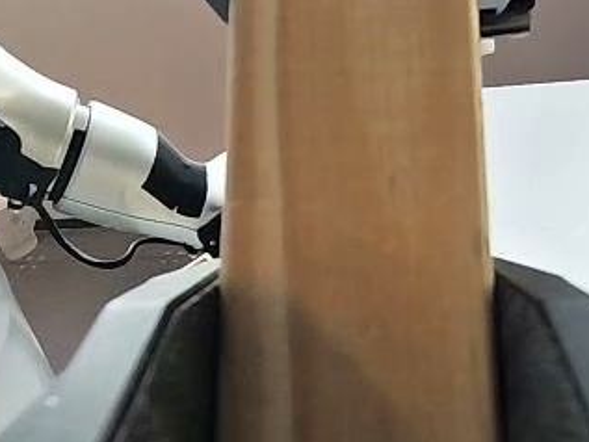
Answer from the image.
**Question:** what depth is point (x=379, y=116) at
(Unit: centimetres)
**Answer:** 9

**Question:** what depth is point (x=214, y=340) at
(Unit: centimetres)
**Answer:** 8

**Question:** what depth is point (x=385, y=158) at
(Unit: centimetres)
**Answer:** 9

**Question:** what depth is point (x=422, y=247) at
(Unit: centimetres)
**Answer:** 8

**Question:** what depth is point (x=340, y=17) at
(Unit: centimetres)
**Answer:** 9

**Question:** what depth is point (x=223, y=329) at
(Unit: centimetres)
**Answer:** 9

